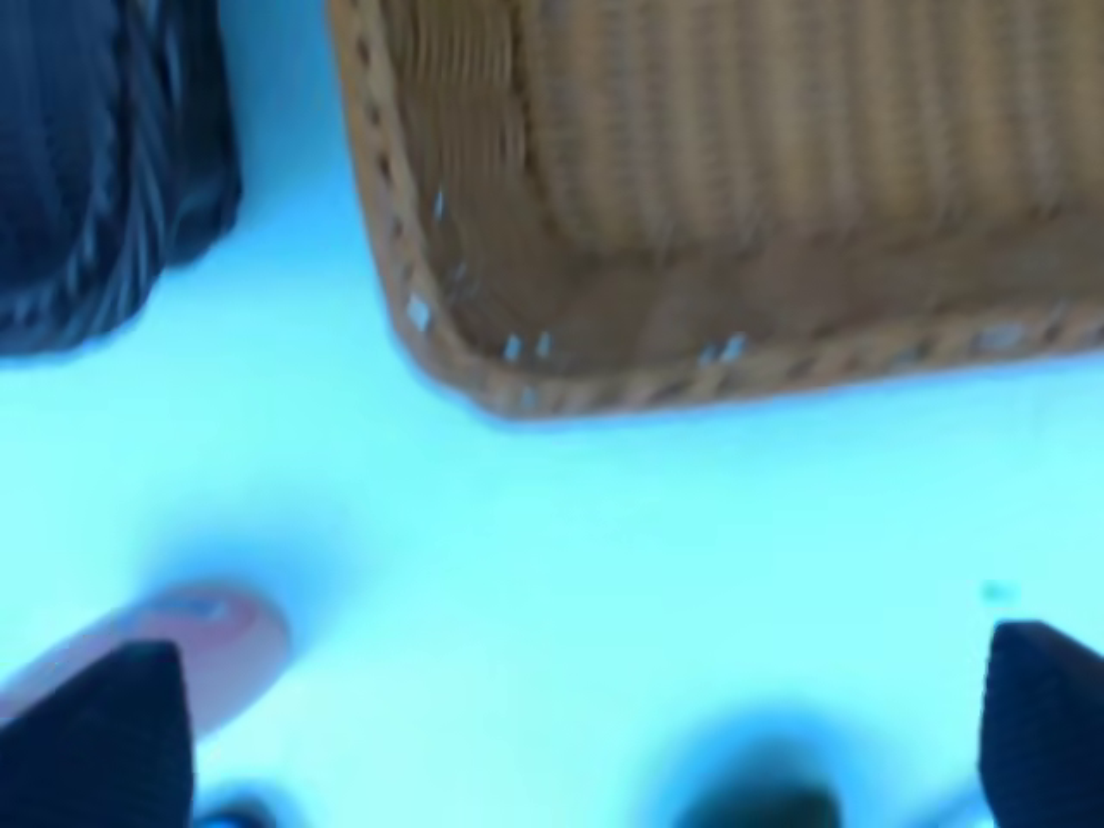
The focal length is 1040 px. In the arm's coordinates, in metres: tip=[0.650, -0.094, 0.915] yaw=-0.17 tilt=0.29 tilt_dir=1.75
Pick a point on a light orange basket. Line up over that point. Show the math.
Light orange basket: at (639, 202)
Where the gripper would land: (630, 445)
Error right in the image ≈ 0.003 m
Error up in the image ≈ 0.071 m
Image right, in the arm's axes = (cos(yaw), sin(yaw)) = (cos(-0.17), sin(-0.17)) = (0.986, -0.169)
Image up, in the arm's axes = (-sin(yaw), cos(yaw)) = (0.169, 0.986)
Move = error right × image right + error up × image up = 0.003 × (0.986, -0.169) + 0.071 × (0.169, 0.986) = (0.015, 0.069) m
Target = tip + move = (0.650, -0.094) + (0.015, 0.069) = (0.665, -0.025) m
Length of the move = √(0.015² + 0.069²) = 0.071 m
Lined up to begin with (within 0.02 m)? 0.071 ≥ 0.02, so no
